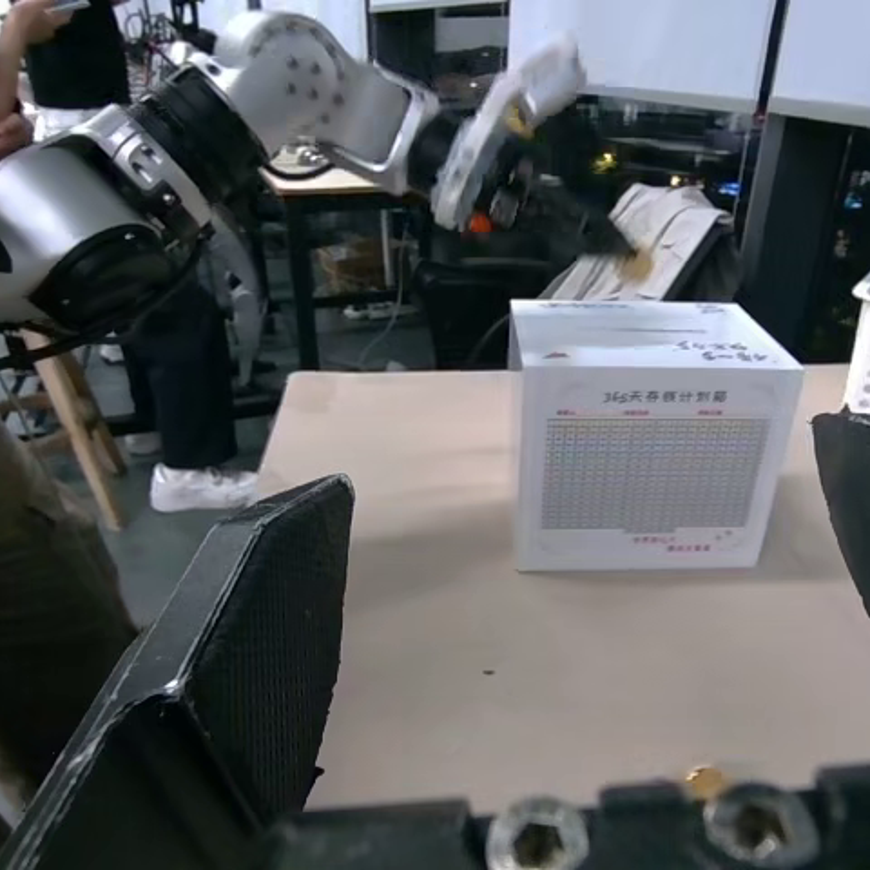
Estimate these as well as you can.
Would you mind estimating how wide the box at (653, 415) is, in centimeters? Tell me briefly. About 15.6 cm across.
